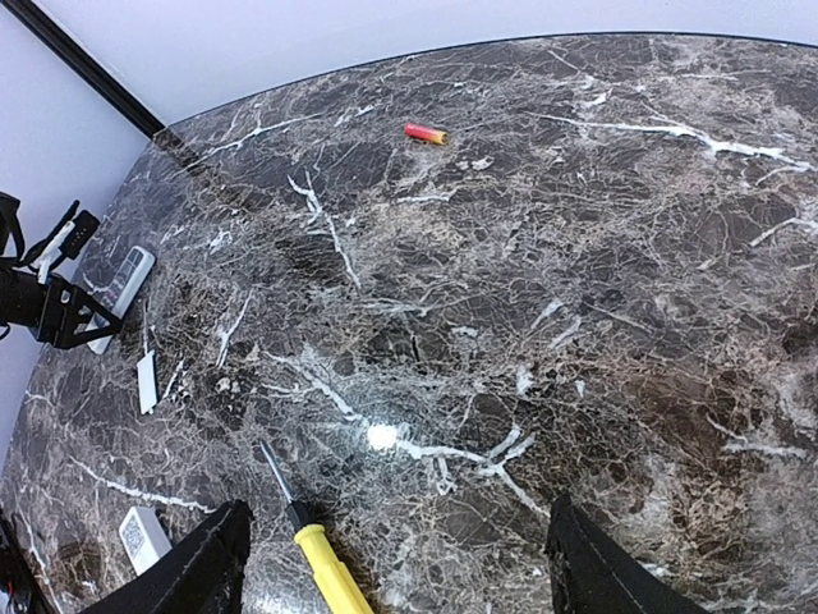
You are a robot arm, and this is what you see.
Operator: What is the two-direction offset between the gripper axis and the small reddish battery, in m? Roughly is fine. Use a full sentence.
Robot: In the plane at right angles to the fingers, the tool must move to align with the small reddish battery by 0.03 m to the right and 0.07 m up.
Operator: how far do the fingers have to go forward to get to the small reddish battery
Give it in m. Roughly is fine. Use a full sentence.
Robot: The forward offset of the small reddish battery from the gripper's fingertips along the gripper's pointing direction is 0.29 m.
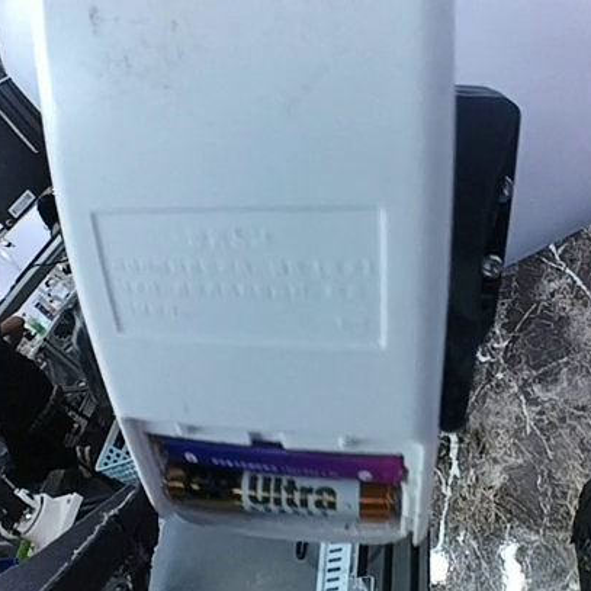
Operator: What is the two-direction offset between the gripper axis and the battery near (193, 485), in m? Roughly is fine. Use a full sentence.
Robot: In the plane at right angles to the fingers, the tool must move to align with the battery near (193, 485) by 0.03 m to the left and 0.01 m up.
